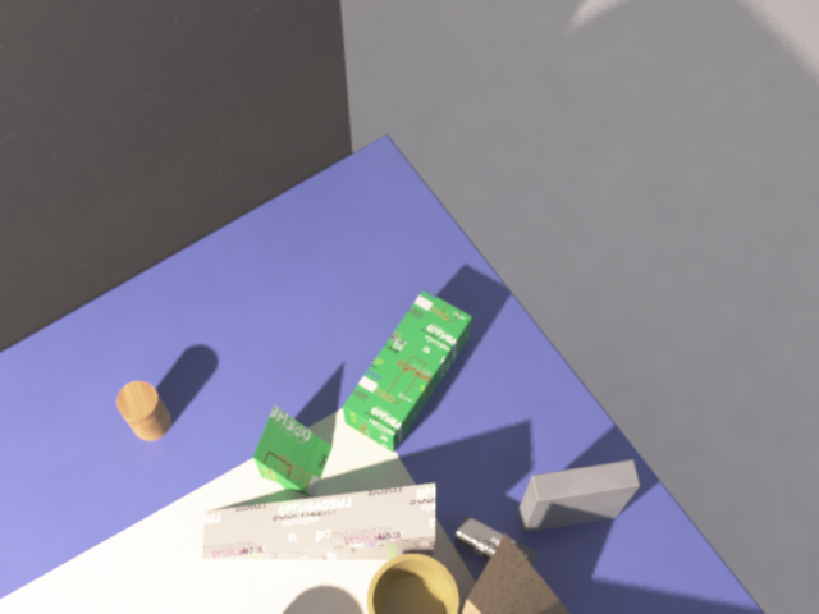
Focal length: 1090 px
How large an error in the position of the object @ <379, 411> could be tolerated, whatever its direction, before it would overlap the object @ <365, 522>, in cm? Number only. 5.3
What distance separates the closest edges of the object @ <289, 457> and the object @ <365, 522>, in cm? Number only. 1.2
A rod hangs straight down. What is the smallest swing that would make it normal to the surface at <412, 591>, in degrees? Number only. 0
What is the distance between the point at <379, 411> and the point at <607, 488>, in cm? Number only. 20.7
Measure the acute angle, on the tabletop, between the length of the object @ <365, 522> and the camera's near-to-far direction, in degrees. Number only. 89
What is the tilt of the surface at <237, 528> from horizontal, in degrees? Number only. 26
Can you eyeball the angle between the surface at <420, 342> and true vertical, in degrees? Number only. 90
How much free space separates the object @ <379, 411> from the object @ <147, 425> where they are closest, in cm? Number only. 15.6
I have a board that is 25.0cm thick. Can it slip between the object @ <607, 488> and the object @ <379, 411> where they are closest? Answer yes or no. no
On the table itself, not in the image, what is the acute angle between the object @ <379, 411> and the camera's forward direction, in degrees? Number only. 31
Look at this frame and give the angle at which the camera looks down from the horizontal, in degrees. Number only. 66
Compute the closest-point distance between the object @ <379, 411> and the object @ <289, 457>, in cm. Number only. 2.4
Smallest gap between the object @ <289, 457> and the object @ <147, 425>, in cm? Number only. 9.7
